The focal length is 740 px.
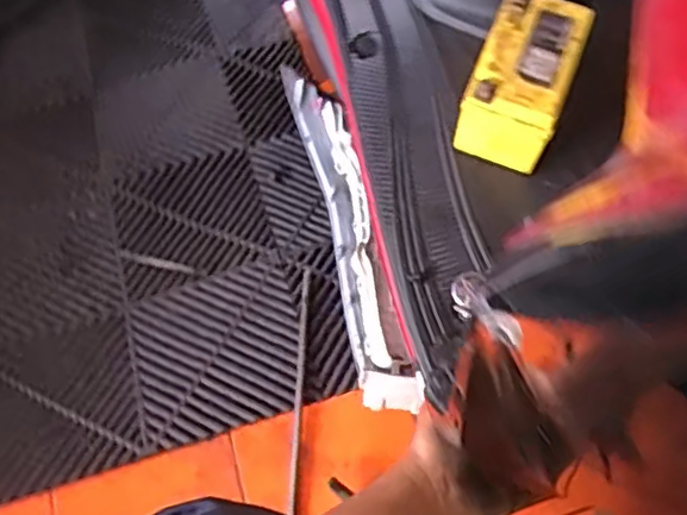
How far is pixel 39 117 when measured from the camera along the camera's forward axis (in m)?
1.103

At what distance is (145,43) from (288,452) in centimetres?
73.6

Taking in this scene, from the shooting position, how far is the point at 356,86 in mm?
661

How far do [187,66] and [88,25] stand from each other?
183 millimetres

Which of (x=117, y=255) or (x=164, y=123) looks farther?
(x=164, y=123)

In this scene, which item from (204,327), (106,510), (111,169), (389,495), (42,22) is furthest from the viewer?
(42,22)

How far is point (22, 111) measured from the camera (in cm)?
110.3

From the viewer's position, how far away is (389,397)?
73.1 cm

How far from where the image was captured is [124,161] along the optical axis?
1.016m

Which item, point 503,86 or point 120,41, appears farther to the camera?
point 120,41

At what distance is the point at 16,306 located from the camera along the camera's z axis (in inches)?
36.93

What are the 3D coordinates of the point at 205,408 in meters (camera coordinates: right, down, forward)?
(-0.156, 0.170, 0.839)

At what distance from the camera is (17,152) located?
1090mm

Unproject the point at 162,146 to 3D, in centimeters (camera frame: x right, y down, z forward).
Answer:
(-25.9, -15.9, 105.7)

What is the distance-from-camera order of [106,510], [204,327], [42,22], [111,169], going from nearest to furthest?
[106,510] → [204,327] → [111,169] → [42,22]

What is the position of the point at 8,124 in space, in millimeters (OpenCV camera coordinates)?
(-500, -200, 1105)

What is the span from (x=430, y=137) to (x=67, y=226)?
1.955ft

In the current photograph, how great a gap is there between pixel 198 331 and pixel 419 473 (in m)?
0.445

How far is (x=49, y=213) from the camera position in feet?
3.334

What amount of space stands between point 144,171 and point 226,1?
38.3 cm

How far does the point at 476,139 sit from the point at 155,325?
1.615ft

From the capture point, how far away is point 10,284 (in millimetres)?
956

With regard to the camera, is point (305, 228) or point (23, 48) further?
point (23, 48)
